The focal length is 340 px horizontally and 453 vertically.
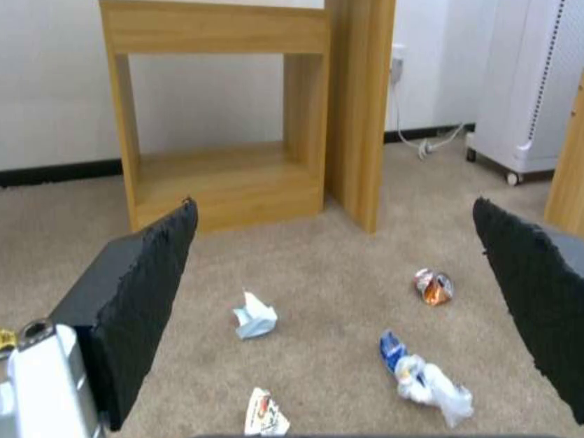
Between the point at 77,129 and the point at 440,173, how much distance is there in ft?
4.675

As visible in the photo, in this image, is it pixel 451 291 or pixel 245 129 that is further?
pixel 245 129

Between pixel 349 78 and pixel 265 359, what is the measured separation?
0.676m

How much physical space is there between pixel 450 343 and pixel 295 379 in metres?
0.331

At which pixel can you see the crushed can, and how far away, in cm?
[434,287], 77.9 cm

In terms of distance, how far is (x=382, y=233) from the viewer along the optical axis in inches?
40.20

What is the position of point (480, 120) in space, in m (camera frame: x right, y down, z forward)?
(0.841, -0.329, 1.444)

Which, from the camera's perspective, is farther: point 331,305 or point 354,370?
point 331,305

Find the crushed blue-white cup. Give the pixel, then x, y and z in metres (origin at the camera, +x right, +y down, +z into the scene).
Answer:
[424, 377], at (0.228, 0.203, 0.564)

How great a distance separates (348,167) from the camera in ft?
3.521

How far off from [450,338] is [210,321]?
514 millimetres

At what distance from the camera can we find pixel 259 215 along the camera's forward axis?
3.443ft

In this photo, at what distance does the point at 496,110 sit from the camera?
1.357 metres

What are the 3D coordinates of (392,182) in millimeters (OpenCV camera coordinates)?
(402, -111, 1324)

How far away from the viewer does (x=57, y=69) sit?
1.186 meters

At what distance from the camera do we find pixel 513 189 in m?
1.304

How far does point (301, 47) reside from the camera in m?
0.943

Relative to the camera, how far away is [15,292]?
2.637ft

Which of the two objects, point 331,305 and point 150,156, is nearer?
point 331,305
